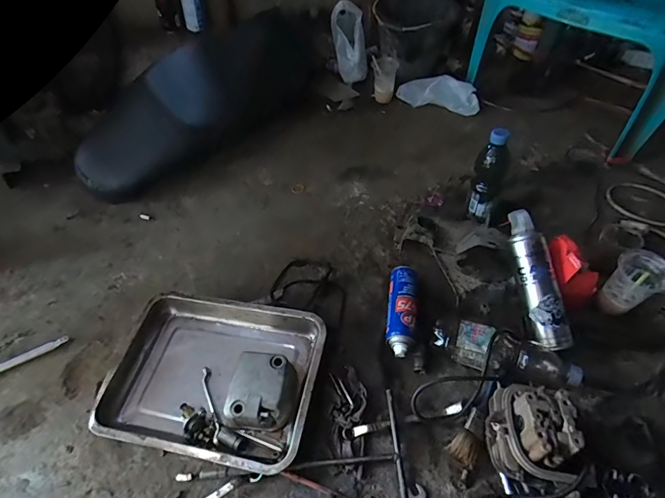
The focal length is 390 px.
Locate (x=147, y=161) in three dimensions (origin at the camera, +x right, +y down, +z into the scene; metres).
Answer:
(-0.520, -0.245, 1.120)

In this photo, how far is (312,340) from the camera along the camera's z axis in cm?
70.8

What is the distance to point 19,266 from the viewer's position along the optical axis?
884 mm

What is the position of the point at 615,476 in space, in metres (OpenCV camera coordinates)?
(0.399, 0.321, 0.536)

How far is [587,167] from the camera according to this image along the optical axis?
1.04 meters

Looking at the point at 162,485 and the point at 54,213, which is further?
the point at 54,213

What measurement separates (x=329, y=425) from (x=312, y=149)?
2.567 feet

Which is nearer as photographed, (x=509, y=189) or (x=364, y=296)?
(x=364, y=296)

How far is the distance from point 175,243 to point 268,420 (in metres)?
0.50

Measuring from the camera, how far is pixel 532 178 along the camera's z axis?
3.254ft

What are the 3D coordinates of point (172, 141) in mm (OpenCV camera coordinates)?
(-460, -309, 1148)

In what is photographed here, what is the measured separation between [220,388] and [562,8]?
1039mm

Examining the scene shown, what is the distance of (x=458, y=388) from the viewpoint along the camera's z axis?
64.8cm

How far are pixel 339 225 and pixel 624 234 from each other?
58.7 cm

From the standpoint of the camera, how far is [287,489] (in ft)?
1.88

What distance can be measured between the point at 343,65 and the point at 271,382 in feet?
3.57

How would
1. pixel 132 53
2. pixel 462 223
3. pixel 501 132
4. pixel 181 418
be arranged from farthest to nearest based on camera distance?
pixel 132 53
pixel 462 223
pixel 501 132
pixel 181 418

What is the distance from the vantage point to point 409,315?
2.273 feet

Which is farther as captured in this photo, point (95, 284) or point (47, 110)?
point (47, 110)

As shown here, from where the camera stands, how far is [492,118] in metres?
1.20

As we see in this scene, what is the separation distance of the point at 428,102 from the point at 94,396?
1.15 metres

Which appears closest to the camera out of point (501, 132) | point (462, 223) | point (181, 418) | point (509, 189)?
point (181, 418)

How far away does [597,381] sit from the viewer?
2.094ft
